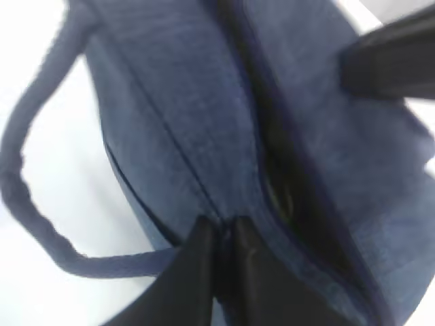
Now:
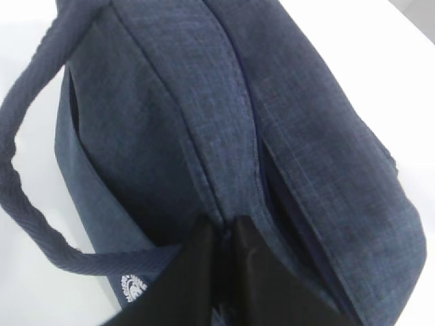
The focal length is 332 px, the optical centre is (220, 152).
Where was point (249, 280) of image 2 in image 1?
on the gripper
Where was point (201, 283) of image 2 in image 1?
on the gripper
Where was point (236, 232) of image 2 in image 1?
on the gripper
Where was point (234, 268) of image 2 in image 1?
on the gripper
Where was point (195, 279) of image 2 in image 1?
on the gripper
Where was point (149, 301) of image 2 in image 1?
on the gripper
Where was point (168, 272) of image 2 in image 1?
on the gripper
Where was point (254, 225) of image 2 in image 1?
on the gripper
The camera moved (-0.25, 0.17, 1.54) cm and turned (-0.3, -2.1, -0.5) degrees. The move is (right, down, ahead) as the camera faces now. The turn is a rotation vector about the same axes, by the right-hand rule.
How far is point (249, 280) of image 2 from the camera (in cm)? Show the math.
Same point in image 1: it moves with the camera, so can't triangulate
Depth by eye ≈ 8.1 cm
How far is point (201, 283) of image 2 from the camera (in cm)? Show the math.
Same point in image 1: it moves with the camera, so can't triangulate
Depth by eye ≈ 7.7 cm
